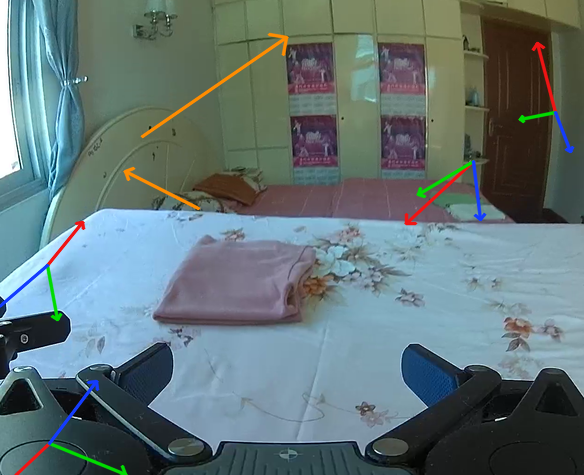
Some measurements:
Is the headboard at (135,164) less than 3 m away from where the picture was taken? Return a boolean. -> true
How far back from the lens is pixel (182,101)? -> 2.18 m
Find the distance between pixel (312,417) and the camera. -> 0.37 m
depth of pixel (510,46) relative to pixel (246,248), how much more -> 1.80 m
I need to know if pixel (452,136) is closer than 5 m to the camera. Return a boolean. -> true
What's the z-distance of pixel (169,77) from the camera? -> 1.99 m
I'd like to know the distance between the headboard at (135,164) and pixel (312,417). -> 1.62 m
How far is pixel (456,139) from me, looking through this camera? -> 2.62 m
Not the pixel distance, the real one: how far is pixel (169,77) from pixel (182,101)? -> 0.22 m
